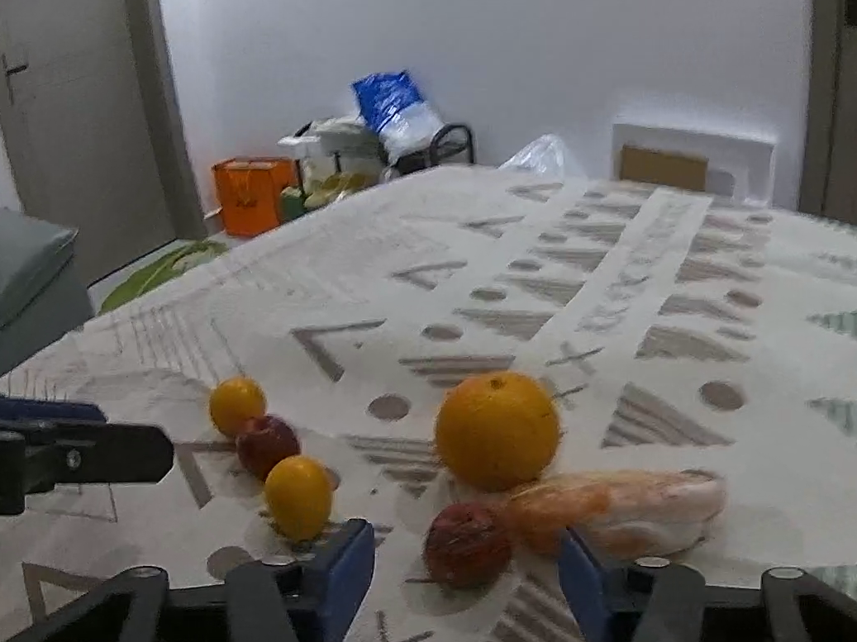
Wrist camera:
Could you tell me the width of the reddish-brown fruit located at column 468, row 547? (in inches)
1.0 inches.
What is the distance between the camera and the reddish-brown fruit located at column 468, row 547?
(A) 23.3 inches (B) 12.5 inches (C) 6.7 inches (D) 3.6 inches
(C)
